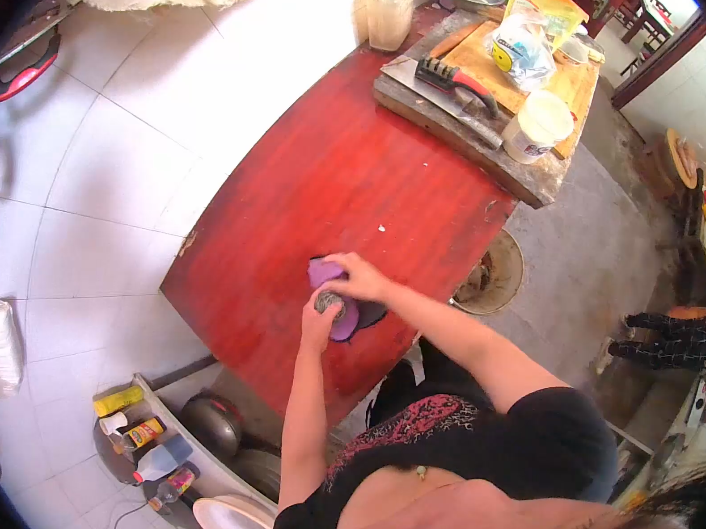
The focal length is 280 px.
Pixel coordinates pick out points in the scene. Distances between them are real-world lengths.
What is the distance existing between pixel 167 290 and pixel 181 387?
0.661 m

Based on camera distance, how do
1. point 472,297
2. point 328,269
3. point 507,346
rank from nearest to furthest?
point 507,346, point 328,269, point 472,297

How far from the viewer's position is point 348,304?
1.698 feet

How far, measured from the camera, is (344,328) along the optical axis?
1.761ft

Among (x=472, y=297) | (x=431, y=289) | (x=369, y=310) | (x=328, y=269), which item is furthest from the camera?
(x=472, y=297)

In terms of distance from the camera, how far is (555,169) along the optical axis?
18.76 inches

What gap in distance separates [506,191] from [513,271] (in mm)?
595

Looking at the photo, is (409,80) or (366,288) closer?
(366,288)

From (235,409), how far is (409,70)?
65.02 inches

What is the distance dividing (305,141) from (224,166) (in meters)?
0.204

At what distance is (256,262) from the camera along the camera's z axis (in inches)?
23.86

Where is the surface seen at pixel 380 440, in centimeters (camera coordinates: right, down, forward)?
(3.1, 21.2, 28.3)

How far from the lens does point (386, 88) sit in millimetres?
527

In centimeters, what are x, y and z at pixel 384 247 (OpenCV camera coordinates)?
(6.7, -3.5, 58.3)

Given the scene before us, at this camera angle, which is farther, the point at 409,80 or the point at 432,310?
the point at 409,80

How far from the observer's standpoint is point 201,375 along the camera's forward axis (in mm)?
1165

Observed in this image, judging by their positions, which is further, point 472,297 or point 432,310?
point 472,297

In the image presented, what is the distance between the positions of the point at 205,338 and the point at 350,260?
44.3 cm

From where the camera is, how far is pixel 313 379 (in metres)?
0.428

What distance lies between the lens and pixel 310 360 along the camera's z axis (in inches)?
17.25

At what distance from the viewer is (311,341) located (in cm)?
44.9

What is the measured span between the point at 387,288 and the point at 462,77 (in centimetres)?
46.4

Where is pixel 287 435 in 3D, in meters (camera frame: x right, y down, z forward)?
(-0.107, 0.273, 0.371)
